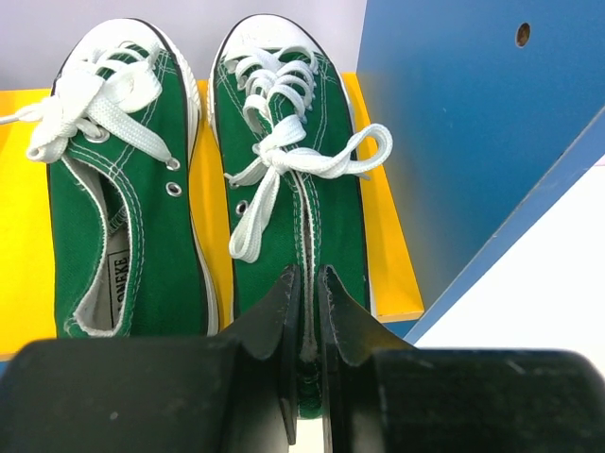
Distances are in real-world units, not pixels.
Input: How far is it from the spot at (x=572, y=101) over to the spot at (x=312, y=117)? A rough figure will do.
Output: 11 cm
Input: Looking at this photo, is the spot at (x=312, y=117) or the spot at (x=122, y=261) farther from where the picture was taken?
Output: the spot at (x=312, y=117)
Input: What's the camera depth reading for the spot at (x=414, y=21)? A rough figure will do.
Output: 18 cm
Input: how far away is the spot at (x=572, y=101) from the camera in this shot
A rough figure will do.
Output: 9 cm
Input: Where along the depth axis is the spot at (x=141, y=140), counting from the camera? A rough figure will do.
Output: 16 cm
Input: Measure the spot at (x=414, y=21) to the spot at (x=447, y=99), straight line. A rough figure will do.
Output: 6 cm
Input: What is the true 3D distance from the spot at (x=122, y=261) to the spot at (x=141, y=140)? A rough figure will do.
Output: 5 cm
